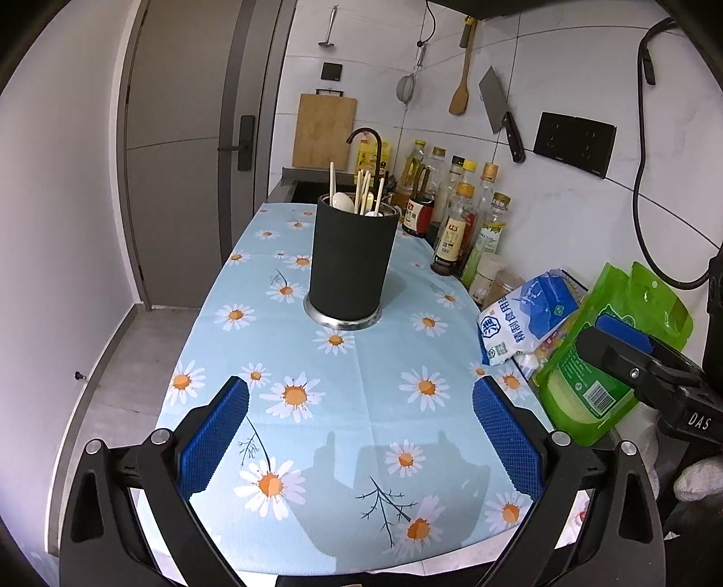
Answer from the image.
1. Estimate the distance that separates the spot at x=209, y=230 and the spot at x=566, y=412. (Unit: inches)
The distance separating the spot at x=209, y=230 and the spot at x=566, y=412 is roughly 62.9 in.
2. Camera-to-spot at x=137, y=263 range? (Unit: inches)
Looking through the camera, the spot at x=137, y=263 is about 51.2 in away.
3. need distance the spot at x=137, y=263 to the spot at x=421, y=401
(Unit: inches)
The spot at x=137, y=263 and the spot at x=421, y=401 are 71.1 in apart.
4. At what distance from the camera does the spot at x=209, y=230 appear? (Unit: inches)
Relative to the camera, the spot at x=209, y=230 sits at a depth of 51.5 in.
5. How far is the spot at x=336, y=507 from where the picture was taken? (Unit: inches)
The range from the camera to the spot at x=336, y=507 is 7.5 in.
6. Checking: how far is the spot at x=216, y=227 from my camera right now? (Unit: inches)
In camera coordinates, the spot at x=216, y=227 has a depth of 51.4 in.
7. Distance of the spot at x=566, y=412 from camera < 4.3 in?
No
